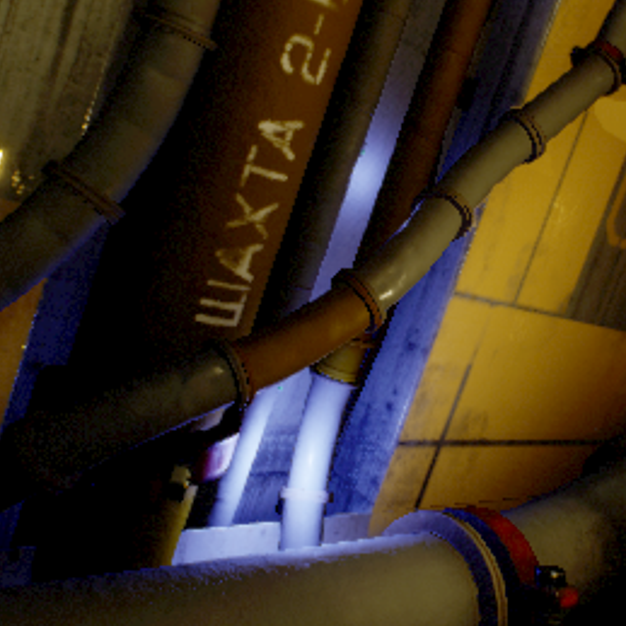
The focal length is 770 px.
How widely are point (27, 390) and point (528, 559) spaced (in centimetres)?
274

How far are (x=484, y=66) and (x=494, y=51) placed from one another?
0.36ft

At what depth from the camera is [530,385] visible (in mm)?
5757

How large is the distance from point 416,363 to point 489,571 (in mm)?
1465

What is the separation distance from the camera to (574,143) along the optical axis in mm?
5023

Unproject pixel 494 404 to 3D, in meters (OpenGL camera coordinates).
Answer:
(1.36, -0.67, -5.57)

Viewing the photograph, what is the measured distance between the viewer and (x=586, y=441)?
6.58 m

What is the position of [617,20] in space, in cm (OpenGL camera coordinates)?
(184, 176, -434)

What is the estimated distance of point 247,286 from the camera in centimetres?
367

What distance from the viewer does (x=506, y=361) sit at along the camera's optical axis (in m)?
5.46

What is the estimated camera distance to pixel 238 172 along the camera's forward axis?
3420 mm

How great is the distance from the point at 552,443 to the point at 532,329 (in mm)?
1271

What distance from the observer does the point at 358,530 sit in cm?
514

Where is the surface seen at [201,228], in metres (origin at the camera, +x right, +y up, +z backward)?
(-0.45, 0.37, -3.46)

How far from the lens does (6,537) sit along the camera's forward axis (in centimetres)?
429

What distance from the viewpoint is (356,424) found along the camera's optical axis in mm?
5372

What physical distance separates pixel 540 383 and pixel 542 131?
92.3 inches

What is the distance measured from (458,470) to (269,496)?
1.37 meters
